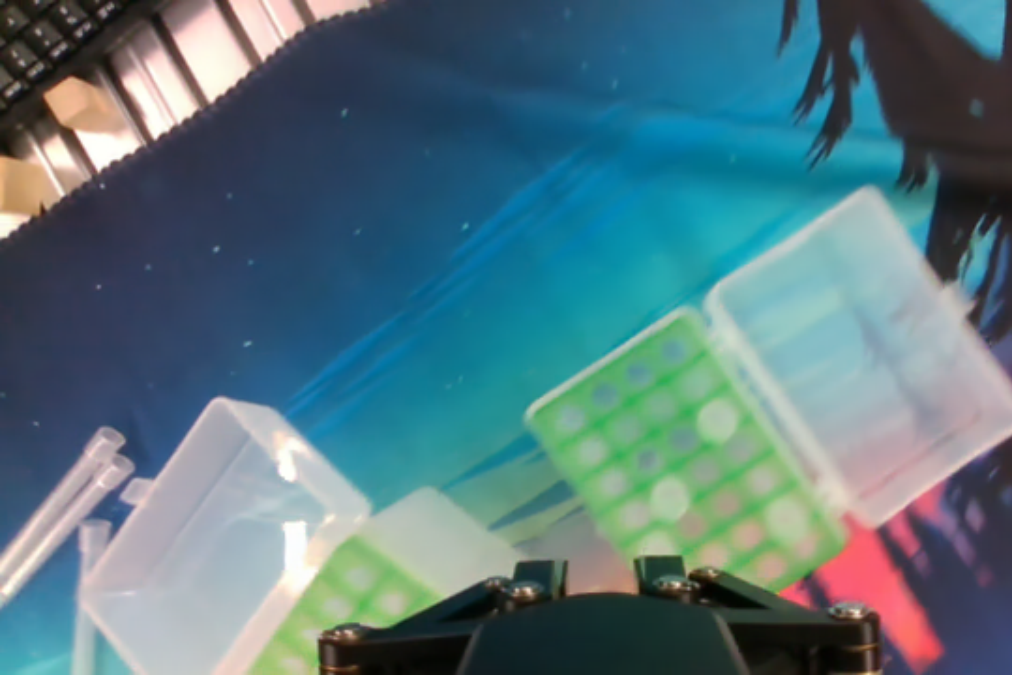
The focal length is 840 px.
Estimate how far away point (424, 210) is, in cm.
49.6
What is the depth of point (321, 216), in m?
0.499
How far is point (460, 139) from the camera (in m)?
0.493
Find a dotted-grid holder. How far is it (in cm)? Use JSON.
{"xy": [671, 458], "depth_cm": 36.3}
